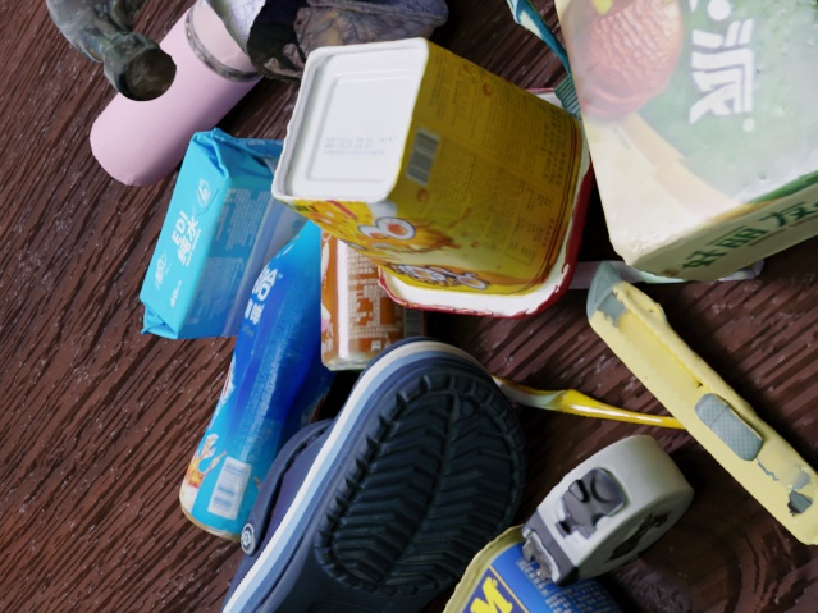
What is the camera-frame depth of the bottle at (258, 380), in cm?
69.3
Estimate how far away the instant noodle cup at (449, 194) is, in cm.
54.8
